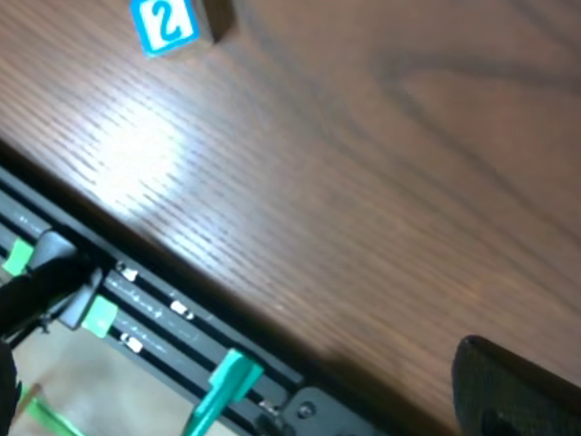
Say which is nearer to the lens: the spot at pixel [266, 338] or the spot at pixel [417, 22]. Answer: the spot at pixel [417, 22]
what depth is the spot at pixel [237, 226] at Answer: 26.5 cm
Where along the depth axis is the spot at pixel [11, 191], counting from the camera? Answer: 26.0 cm
